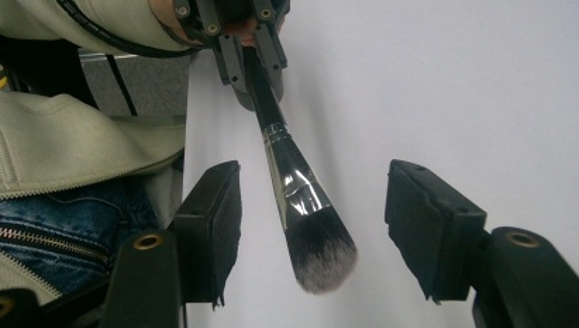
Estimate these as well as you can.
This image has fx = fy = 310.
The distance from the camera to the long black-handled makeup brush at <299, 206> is 10 cm.
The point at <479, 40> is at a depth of 35 cm.
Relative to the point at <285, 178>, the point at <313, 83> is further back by 22 cm.
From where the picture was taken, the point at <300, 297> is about 23 cm away.
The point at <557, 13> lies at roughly 37 cm from the camera.
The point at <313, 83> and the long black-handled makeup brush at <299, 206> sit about 25 cm from each other.
